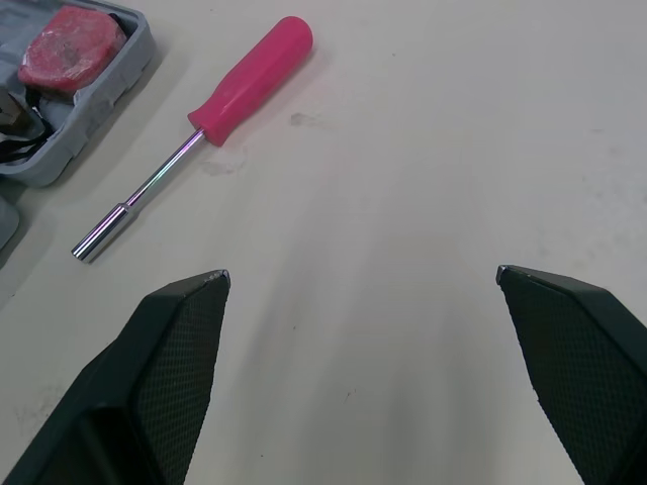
The straight-line distance between the screwdriver near x=217, y=112 and the point at x=102, y=268 is 9.9cm.
Between the point at x=168, y=442 and the point at x=248, y=77, the distance is 19.8cm.
The depth gap between the point at x=168, y=442 and the farther point at x=278, y=53 is 15.7cm.
In camera coordinates, the screwdriver near x=217, y=112 has a depth of 21.2cm.
